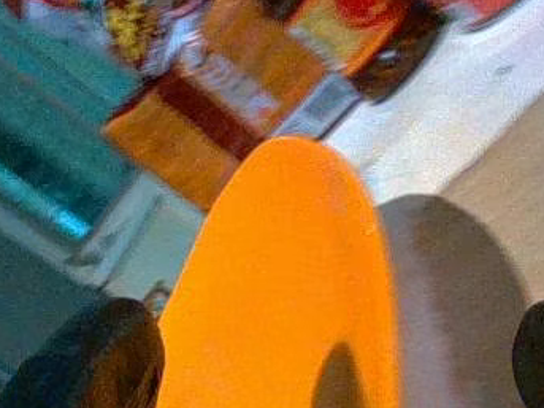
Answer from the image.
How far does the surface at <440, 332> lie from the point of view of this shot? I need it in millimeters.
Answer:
It's about 163 mm away.
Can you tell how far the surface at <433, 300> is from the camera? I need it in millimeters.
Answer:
That's 176 mm.
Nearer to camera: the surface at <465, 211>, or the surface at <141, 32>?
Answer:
The surface at <465, 211>.
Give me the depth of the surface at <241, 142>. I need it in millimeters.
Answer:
The surface at <241, 142> sits about 460 mm away.
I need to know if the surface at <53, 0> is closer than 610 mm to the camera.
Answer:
yes
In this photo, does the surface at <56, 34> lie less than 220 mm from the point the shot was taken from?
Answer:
no
